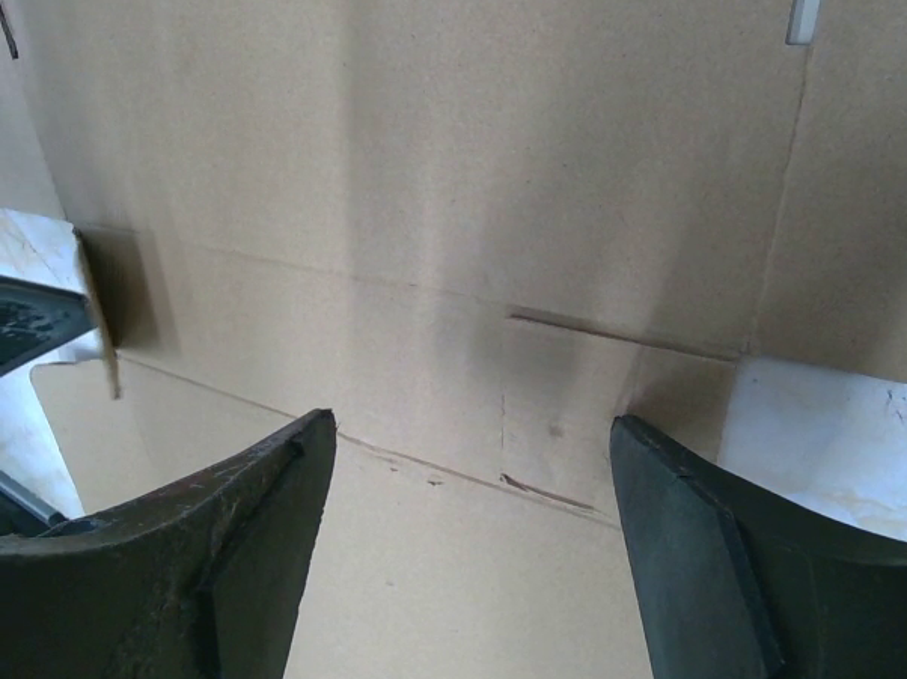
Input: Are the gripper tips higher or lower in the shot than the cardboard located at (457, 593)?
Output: higher
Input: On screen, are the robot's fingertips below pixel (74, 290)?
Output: yes
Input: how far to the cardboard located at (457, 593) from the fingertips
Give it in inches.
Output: 3.7 in
